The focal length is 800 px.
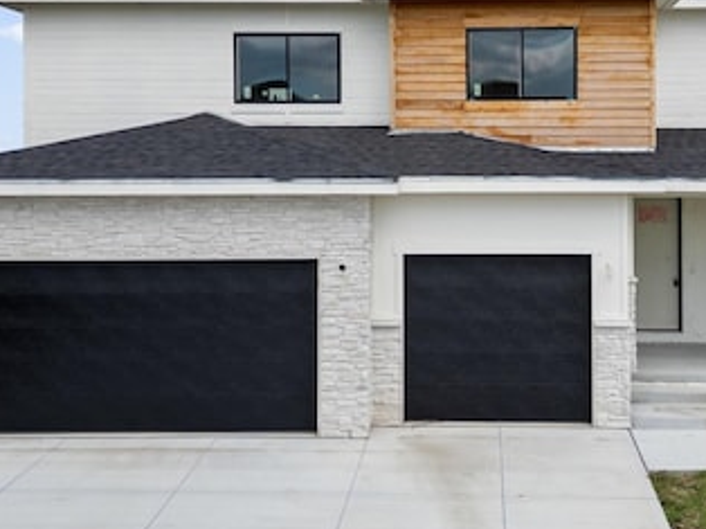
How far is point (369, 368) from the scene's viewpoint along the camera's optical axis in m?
11.5

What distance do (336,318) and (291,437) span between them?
1731mm

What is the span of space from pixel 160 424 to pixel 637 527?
6587 mm

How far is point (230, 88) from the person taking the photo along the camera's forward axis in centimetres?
1493

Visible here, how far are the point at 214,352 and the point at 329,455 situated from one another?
2215mm

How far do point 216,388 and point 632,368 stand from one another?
6112mm

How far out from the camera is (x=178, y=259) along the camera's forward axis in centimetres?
1155

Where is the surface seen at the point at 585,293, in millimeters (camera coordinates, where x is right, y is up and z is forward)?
(3321, -426, 11179)

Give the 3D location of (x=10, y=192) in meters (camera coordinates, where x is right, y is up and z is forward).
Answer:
(-4.53, 1.01, 11.38)

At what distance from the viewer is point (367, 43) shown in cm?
1436

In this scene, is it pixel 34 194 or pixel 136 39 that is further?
pixel 136 39

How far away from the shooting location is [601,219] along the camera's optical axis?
11.0 meters

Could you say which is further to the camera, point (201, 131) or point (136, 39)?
point (136, 39)

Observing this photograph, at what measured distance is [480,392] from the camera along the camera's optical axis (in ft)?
38.0

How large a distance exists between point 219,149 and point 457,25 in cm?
444

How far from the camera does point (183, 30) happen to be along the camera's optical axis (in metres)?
14.9

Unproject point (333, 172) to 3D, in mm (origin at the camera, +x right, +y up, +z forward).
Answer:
(-246, 1266, 10939)

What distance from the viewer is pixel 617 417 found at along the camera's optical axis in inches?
440

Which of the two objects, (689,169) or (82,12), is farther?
(82,12)

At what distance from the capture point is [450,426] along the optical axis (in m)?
11.6

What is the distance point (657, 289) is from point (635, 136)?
10.5 feet
